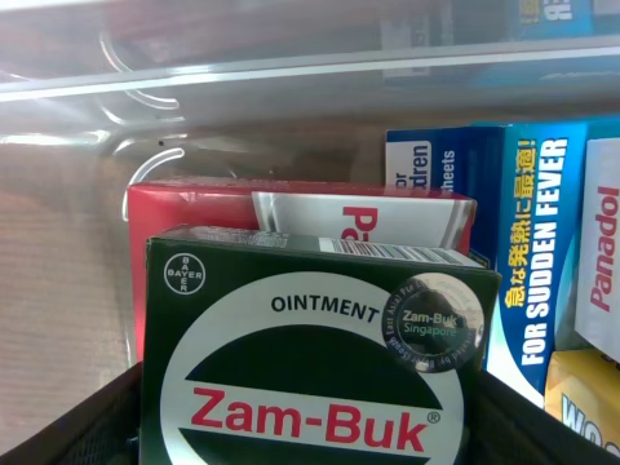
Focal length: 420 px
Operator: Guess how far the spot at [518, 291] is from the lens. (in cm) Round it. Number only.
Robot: 11
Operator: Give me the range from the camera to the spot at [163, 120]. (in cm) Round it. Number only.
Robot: 14
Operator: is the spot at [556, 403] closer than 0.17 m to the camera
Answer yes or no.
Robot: yes
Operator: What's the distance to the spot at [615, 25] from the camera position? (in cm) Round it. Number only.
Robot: 13
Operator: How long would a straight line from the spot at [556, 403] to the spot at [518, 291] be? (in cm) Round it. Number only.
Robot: 3
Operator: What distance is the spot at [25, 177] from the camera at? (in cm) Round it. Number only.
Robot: 14
